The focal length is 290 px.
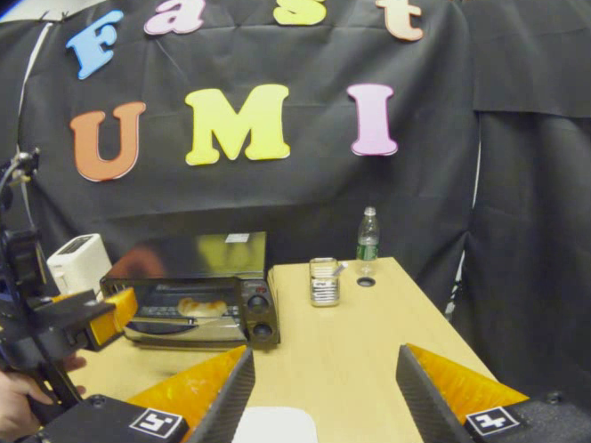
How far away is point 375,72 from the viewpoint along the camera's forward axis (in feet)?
2.918

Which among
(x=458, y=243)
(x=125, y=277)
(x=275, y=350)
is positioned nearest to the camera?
(x=125, y=277)

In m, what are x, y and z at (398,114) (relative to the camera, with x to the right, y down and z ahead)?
(0.361, -0.451, 0.922)

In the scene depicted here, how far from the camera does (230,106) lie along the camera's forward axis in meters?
0.889

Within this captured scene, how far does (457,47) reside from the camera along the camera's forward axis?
829mm

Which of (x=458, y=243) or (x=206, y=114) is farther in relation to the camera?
(x=458, y=243)

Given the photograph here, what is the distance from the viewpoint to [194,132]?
0.891m

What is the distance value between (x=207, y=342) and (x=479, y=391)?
1.812ft

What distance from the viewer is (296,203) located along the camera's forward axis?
3.243 ft

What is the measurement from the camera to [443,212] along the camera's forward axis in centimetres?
102.5

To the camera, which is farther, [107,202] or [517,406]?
[107,202]

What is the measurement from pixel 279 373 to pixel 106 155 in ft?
3.079

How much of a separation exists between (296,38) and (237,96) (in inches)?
13.31

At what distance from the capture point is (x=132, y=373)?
1.406 feet

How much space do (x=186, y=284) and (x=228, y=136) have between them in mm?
645

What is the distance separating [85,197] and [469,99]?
1503 mm

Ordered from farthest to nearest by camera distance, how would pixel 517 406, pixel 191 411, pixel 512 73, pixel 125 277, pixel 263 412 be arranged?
pixel 512 73 → pixel 125 277 → pixel 263 412 → pixel 191 411 → pixel 517 406

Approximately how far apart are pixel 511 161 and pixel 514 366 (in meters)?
0.874

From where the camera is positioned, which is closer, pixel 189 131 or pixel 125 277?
pixel 125 277

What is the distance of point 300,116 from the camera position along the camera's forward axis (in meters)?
0.922

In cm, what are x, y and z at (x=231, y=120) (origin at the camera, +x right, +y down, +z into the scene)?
(-22.2, -39.2, 90.2)

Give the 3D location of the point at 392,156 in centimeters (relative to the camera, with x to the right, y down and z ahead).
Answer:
(34.4, -27.5, 96.9)

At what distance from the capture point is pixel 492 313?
2.844 ft
